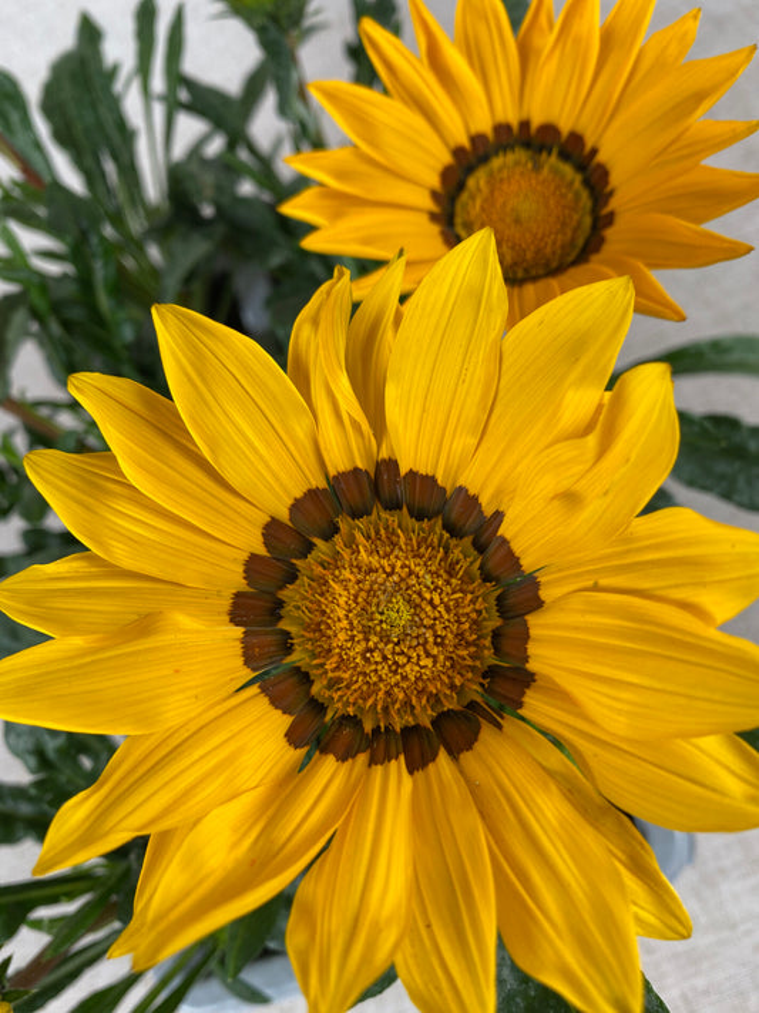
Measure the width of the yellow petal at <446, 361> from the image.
approximately 1.1 cm
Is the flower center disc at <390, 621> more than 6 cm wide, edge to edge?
no
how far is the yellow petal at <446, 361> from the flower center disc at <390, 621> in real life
approximately 3.3 cm
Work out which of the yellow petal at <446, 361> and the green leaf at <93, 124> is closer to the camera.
the yellow petal
